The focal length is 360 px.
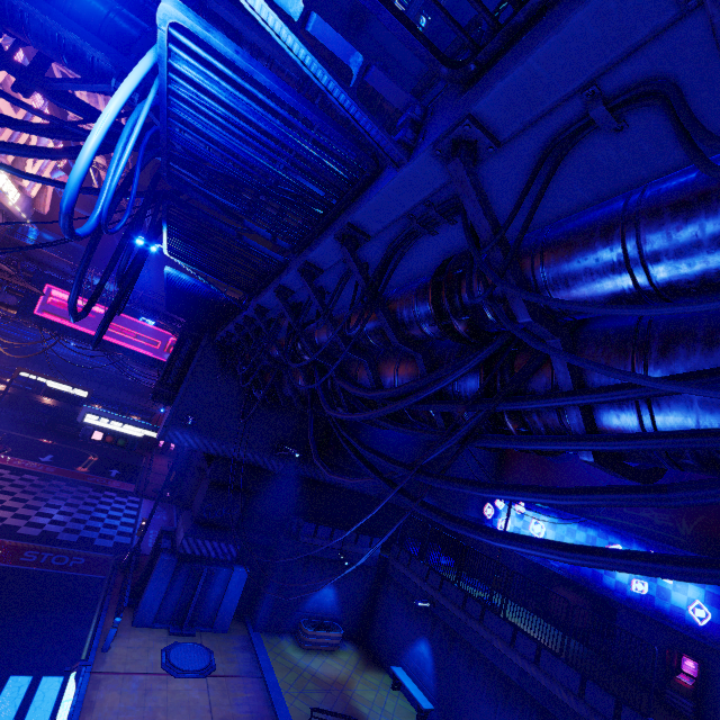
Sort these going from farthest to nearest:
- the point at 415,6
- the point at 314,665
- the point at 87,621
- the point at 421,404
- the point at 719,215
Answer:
the point at 314,665
the point at 87,621
the point at 415,6
the point at 421,404
the point at 719,215

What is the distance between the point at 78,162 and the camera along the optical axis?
299 centimetres

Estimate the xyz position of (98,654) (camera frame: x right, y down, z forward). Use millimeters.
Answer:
(-9320, 10483, 12828)

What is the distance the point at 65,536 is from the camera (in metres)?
20.6

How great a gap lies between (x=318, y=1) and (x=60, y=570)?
79.7ft

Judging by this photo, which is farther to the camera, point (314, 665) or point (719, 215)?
point (314, 665)

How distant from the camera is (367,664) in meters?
17.6

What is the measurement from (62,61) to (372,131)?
267 inches

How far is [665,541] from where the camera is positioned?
16281 mm

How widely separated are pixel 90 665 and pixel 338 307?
1516cm

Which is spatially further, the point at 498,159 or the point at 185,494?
the point at 185,494

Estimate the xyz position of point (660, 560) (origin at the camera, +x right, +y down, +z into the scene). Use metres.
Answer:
(1.89, 1.26, 2.26)

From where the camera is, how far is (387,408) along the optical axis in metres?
5.16

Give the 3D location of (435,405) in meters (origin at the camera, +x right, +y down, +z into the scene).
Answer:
(0.99, 0.59, 4.68)

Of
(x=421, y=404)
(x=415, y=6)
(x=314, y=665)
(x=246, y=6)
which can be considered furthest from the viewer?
(x=314, y=665)

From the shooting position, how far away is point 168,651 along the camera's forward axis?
13.9 m

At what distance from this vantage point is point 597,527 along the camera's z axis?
18.1 metres

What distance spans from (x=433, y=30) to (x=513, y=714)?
20407 mm

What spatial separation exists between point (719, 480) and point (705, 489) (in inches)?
3.3

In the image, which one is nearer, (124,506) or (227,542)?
(227,542)

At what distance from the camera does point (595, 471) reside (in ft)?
65.1

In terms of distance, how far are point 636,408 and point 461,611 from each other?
16325 mm

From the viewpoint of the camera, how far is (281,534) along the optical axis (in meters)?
18.5
